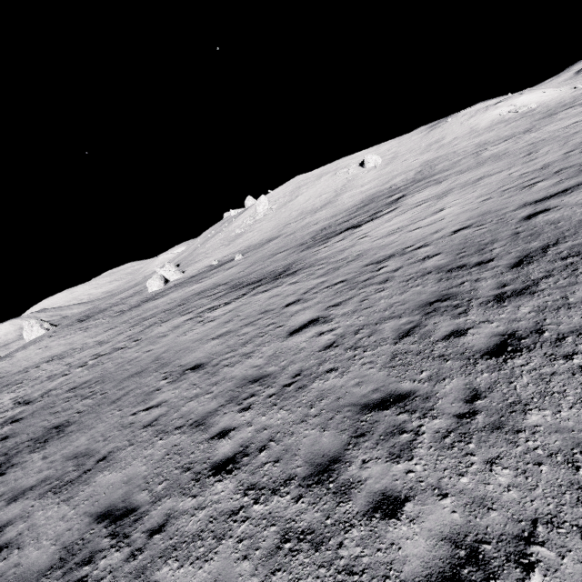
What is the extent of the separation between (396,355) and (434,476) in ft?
9.92

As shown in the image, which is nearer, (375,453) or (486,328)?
(375,453)

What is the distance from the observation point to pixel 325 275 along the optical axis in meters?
15.3

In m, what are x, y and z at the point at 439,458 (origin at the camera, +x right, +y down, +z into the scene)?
(2.11, 2.39, 4.14)

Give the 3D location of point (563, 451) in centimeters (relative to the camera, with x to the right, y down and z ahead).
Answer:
(335, 198, 358)

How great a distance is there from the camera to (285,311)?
12.9m

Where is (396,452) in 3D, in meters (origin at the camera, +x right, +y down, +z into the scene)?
(1.63, 2.50, 4.51)

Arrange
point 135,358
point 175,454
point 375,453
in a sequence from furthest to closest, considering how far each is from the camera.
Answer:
1. point 135,358
2. point 175,454
3. point 375,453

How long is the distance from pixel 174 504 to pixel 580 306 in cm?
870

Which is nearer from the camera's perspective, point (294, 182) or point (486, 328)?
point (486, 328)

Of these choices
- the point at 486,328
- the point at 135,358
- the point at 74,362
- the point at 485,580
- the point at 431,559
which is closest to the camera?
the point at 485,580

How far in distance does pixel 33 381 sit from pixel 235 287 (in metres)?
16.7

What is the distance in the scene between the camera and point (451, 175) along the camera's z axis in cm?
2752

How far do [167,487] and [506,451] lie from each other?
6013 mm

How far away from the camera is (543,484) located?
3.37 m

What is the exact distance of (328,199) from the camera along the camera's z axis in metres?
49.1

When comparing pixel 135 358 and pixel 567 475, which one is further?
pixel 135 358

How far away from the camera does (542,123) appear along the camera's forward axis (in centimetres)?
3228

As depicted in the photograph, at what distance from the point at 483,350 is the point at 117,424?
1076cm

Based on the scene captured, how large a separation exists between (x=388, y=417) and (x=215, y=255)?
1992 inches

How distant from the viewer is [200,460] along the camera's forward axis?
20.5 ft

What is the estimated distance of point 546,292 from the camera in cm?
657

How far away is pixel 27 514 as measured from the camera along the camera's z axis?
707 cm
